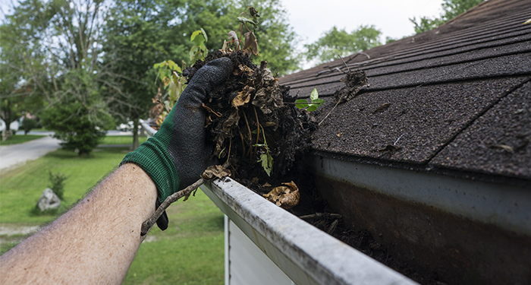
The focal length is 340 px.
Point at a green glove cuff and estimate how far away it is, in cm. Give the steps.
Pixel: (157, 162)
Edge pixels: (149, 137), (167, 197)
Span in the image = √((167 - 149)² + (197 - 137)²) = 63 px
Actual span ≈ 7.0 cm
Depth = focal length × actual span / span in the image = 340 × 7.0 / 63 = 37.8 cm
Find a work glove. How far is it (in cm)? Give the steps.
Pixel: (180, 137)
Edge pixels: (158, 225), (217, 59)
Span in the image = √((217 - 158)² + (225 - 59)²) = 176 px
Actual span ≈ 20.4 cm
Depth = focal length × actual span / span in the image = 340 × 20.4 / 176 = 39.4 cm
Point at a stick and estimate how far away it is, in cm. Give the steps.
Pixel: (167, 204)
Edge pixels: (140, 230), (202, 178)
Span in the image = √((202 - 140)² + (230 - 178)²) = 81 px
Actual span ≈ 8.6 cm
Depth = focal length × actual span / span in the image = 340 × 8.6 / 81 = 36.1 cm
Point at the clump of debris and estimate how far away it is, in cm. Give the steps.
Pixel: (257, 128)
Edge pixels: (219, 50), (293, 205)
Span in the image = √((293 - 219)² + (205 - 50)²) = 172 px
Actual span ≈ 19.7 cm
Depth = focal length × actual span / span in the image = 340 × 19.7 / 172 = 38.9 cm
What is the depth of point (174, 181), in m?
0.397
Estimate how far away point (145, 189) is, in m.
0.368
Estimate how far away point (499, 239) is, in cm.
22.5
